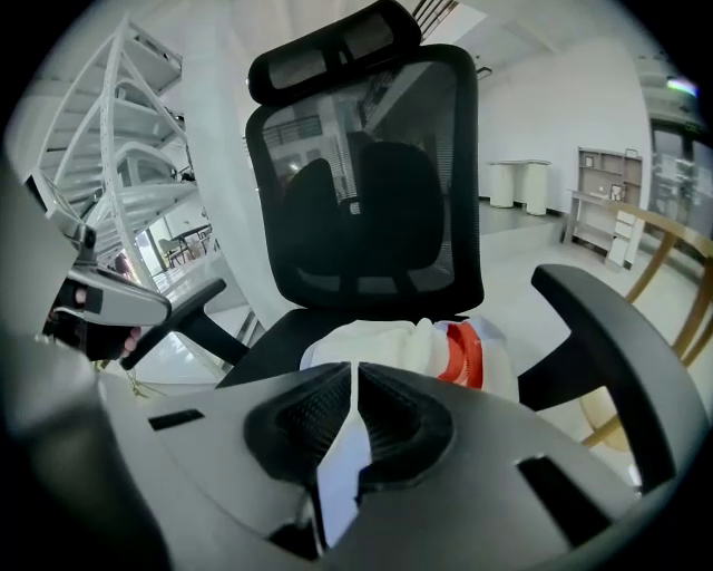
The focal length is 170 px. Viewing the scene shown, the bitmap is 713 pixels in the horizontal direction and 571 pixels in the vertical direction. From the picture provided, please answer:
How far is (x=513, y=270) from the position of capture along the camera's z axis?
1.126 meters

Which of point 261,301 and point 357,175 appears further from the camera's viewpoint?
point 261,301

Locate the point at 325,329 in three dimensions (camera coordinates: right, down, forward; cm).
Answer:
(-7.1, 10.7, 37.1)

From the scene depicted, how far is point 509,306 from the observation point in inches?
32.79

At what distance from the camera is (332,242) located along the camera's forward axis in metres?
0.327

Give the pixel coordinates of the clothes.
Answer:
(400, 341)

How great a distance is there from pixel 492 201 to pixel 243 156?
3.370 metres

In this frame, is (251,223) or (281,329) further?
(251,223)

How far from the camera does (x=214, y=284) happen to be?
10.57 inches

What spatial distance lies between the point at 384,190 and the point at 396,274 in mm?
155

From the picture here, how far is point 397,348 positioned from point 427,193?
0.777 feet

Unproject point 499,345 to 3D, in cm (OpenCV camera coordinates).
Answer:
(16.3, 7.2, 15.1)

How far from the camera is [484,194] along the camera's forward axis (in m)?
2.721

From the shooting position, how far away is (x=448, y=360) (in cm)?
16.3

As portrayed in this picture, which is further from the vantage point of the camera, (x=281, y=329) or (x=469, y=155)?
(x=281, y=329)

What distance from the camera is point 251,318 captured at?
101.9 cm

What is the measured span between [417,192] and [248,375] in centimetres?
45.3

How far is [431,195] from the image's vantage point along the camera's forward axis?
23.7cm
